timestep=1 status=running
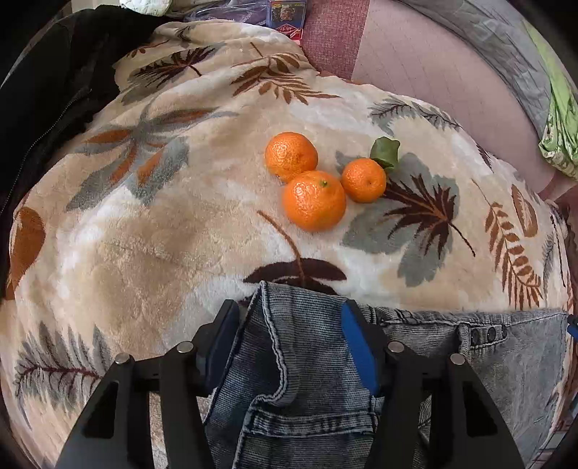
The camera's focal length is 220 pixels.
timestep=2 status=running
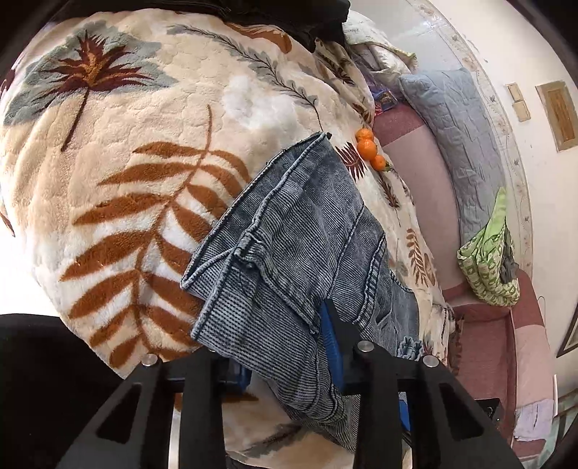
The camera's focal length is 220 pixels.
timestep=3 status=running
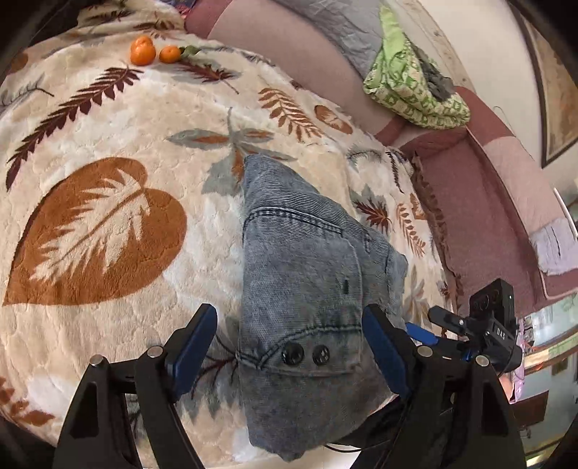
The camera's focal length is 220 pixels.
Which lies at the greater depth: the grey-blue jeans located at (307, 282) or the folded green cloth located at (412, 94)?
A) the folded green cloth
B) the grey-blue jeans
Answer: A
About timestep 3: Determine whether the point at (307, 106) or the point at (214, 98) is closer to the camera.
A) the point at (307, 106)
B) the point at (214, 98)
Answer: B
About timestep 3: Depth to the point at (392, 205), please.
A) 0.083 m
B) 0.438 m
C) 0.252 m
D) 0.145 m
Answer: B
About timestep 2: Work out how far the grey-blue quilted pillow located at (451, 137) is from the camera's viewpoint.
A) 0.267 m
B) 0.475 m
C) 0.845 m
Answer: B
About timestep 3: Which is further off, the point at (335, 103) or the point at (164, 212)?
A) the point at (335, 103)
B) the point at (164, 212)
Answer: A
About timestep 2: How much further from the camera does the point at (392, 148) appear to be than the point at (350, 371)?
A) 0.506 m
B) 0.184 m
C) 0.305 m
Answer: A
